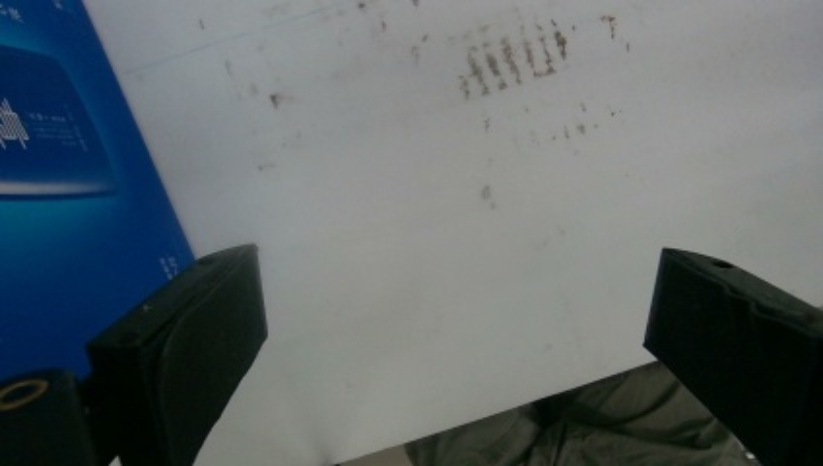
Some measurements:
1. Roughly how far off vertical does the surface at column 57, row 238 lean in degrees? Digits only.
2
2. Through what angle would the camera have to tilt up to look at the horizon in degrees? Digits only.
77
